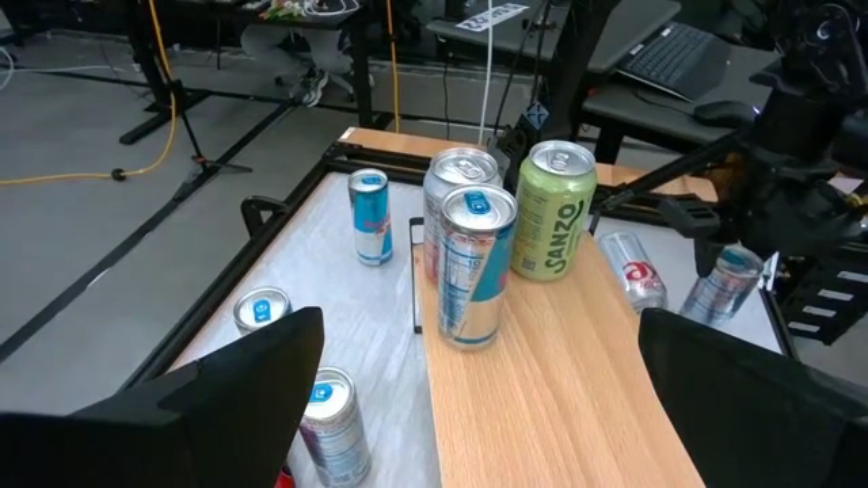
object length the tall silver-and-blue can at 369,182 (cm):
13.9
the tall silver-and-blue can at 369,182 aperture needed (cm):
4.9
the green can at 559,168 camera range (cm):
35.9
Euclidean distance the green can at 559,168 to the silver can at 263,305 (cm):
29.8
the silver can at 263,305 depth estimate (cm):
41.8
